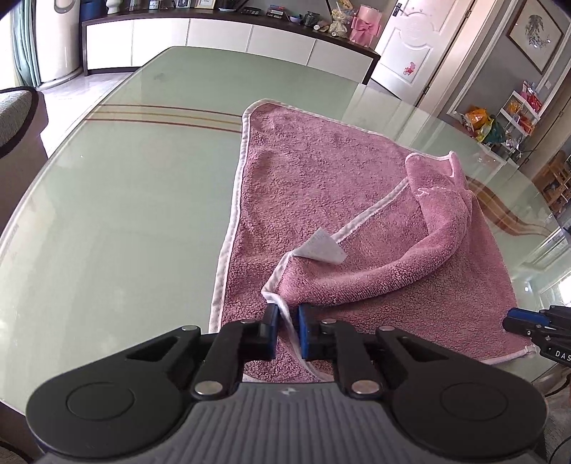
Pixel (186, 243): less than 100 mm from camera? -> no
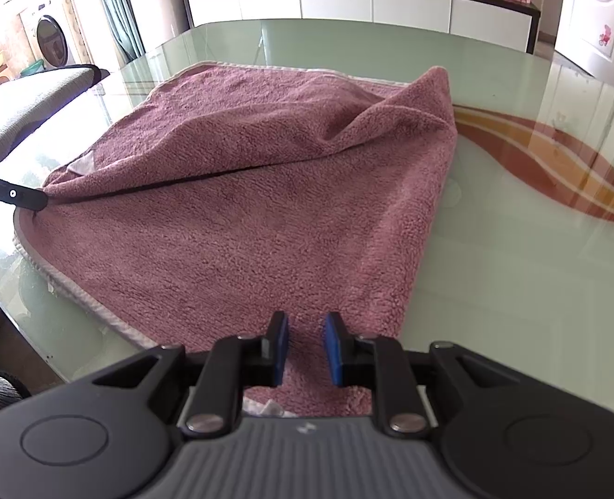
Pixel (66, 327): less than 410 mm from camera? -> yes
